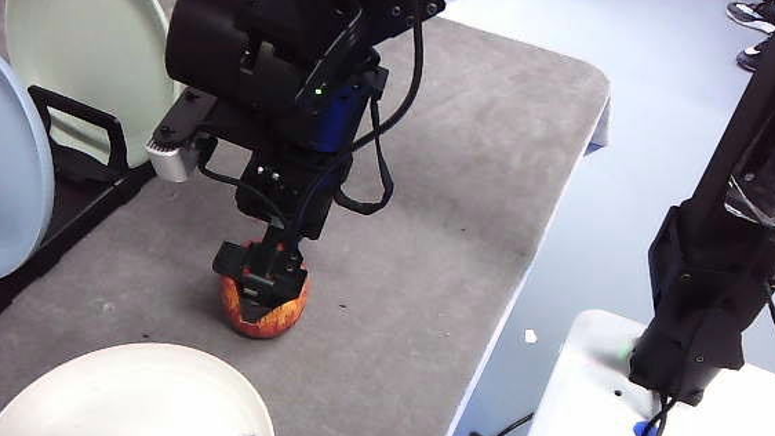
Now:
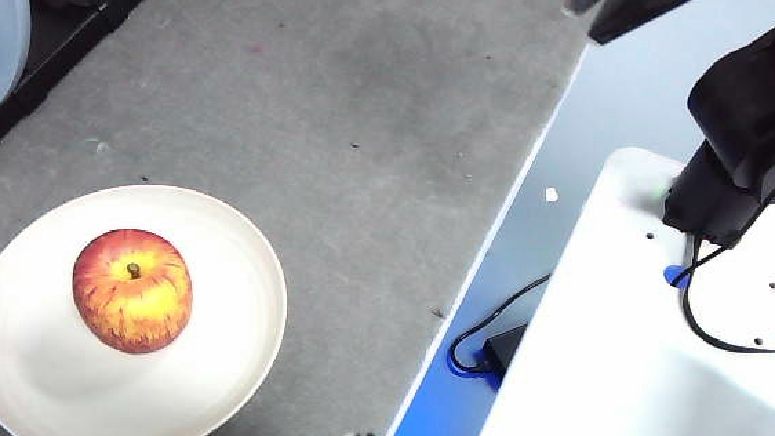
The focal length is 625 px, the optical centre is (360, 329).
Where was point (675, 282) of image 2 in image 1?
[643, 435]
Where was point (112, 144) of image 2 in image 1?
[118, 304]
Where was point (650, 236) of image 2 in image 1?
[618, 393]
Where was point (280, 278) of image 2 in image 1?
[270, 431]
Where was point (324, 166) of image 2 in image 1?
[314, 324]
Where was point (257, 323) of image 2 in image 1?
out of view
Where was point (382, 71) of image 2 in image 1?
[368, 239]
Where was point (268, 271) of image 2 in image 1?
[258, 425]
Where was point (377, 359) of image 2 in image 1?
out of view
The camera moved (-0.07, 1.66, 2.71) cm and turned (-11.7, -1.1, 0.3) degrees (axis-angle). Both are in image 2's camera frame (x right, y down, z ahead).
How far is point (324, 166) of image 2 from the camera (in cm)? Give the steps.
In image 1: (314, 324)
Lens distortion: small
Corrected for the turn = (314, 324) rotated by (11.7, 1.1, -0.3) degrees = (325, 195)
Parallax in y = 195 - 166 = 29 px
Pixels from centre = 195 - 329 = -134 px
Depth = (focal length * move down - pixels from centre * move ahead) / parallax = (625 * 1.66 - (-134) * 2.71) / 29 = (1037.5 - (-363.14)) / 29 = 1400.64 / 29 = 48.3 cm
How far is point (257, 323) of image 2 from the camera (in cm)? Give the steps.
In image 1: out of view, so can't triangulate
Depth ≈ 42.3 cm
